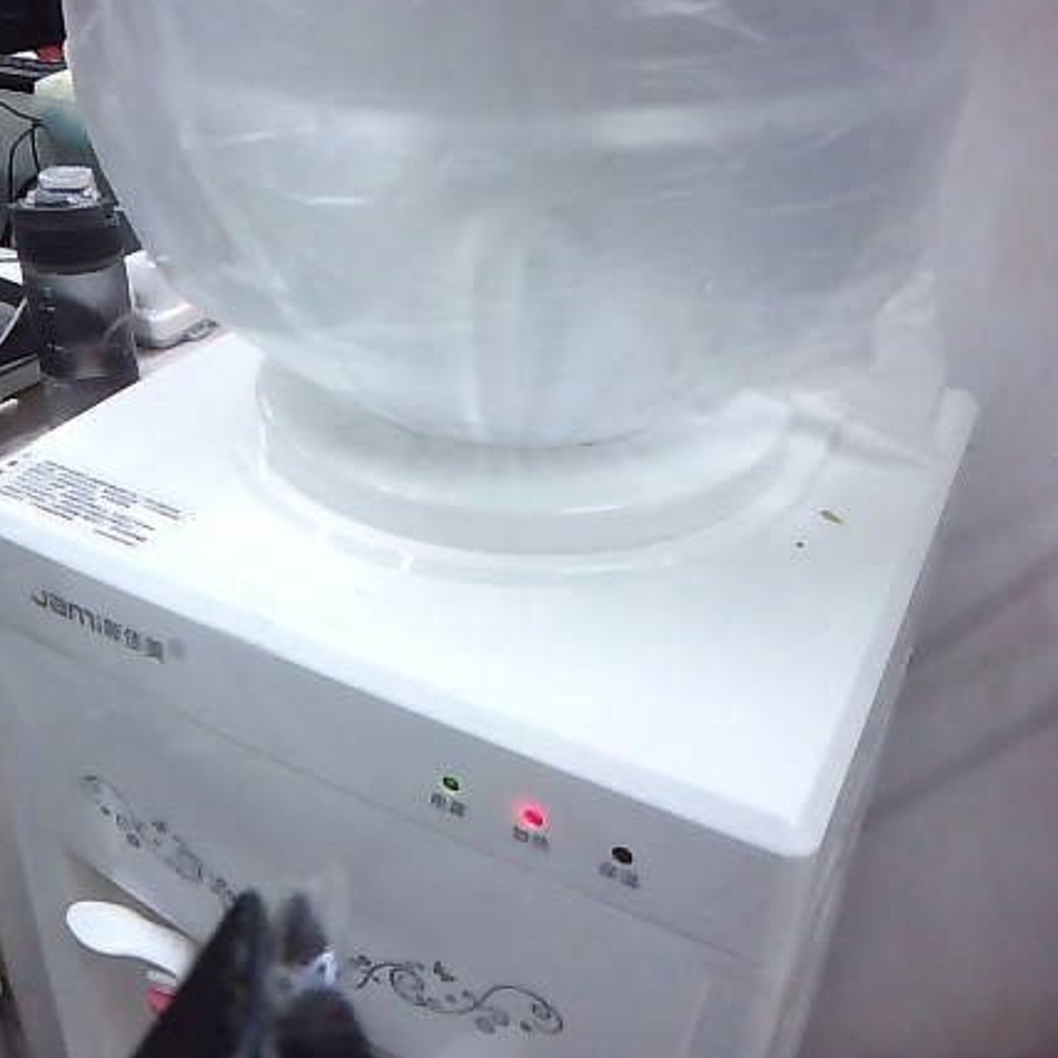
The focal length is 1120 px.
Find the dark bottle in the image. Is the indicator lights to the right or left of it?
Right

To end up at the dark bottle, does the indicator lights have to move farther from the camera or closer to it?
Farther

Assuming the dark bottle stays put, should the indicator lights be carried down or up in the picture to reach it?
Up

Does the dark bottle span more than 10 cm in width?
No

